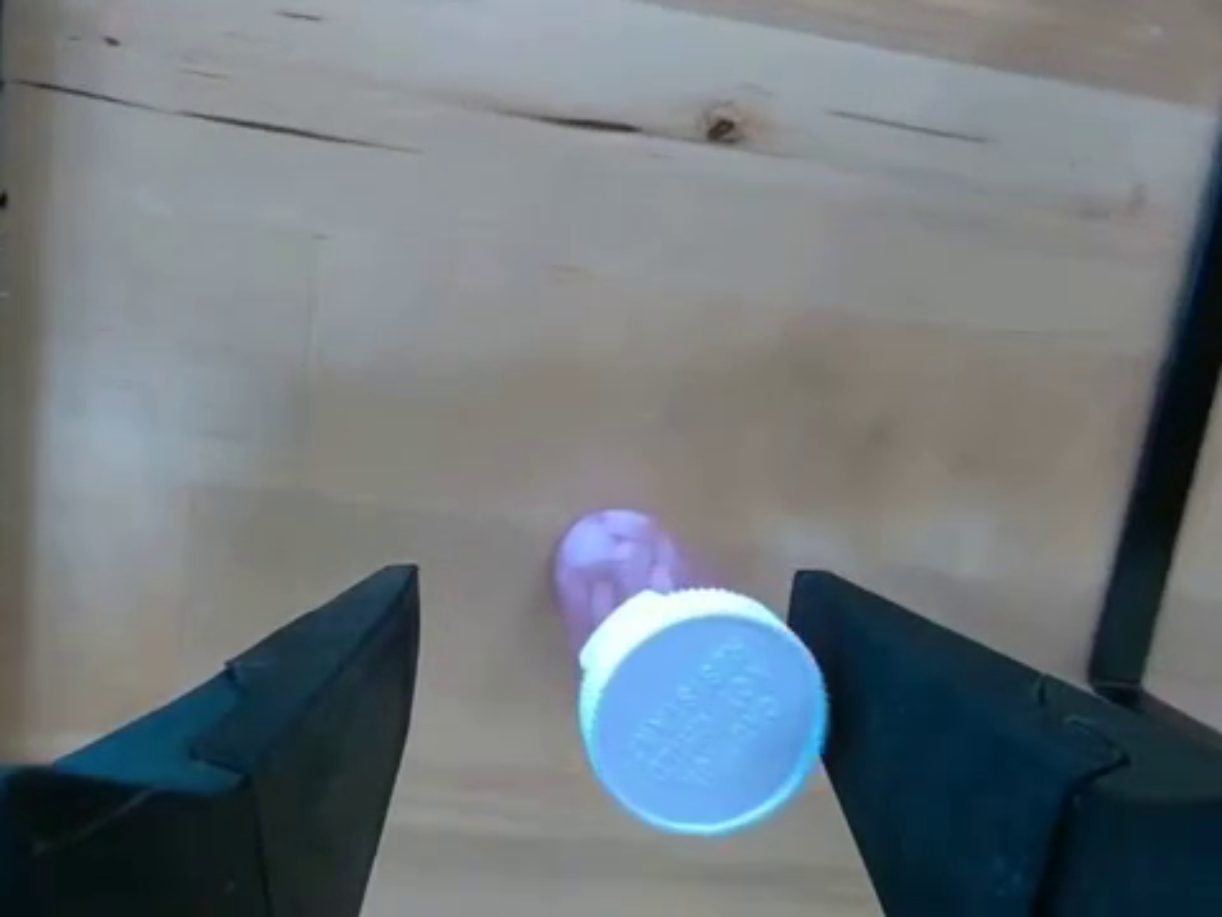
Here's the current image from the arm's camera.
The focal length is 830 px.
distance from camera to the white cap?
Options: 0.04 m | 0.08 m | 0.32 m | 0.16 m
0.08 m

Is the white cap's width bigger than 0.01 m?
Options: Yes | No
Yes

